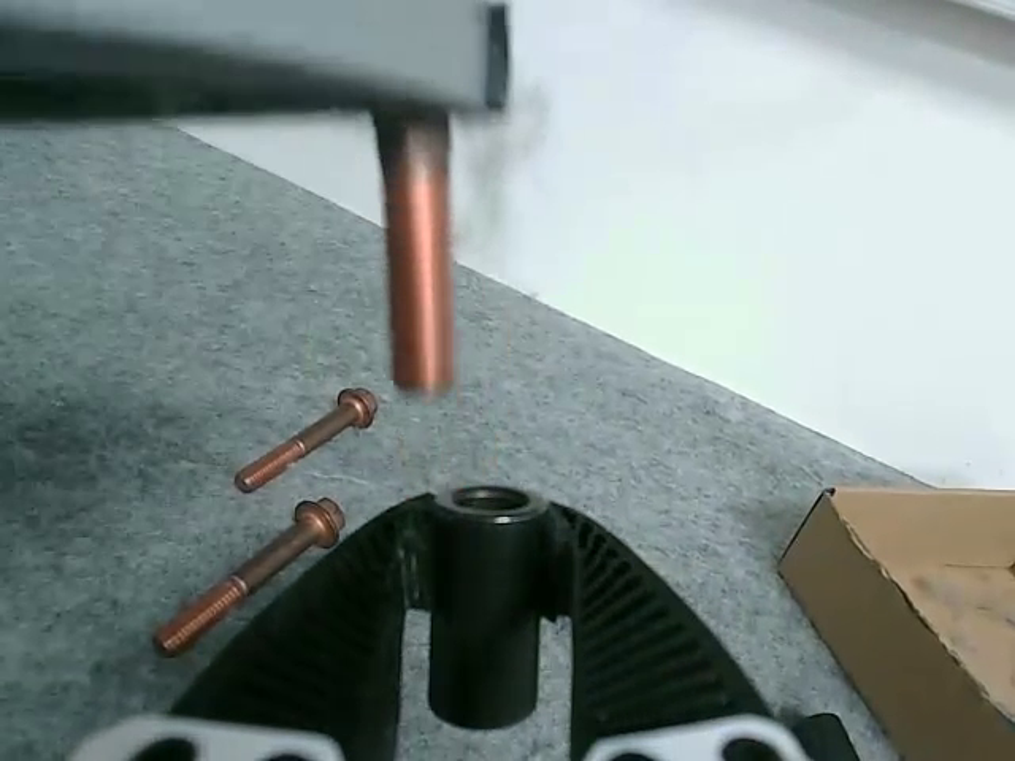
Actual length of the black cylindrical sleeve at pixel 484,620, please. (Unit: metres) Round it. 0.04 metres.
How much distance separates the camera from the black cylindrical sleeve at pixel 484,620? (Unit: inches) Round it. 4 inches or so.
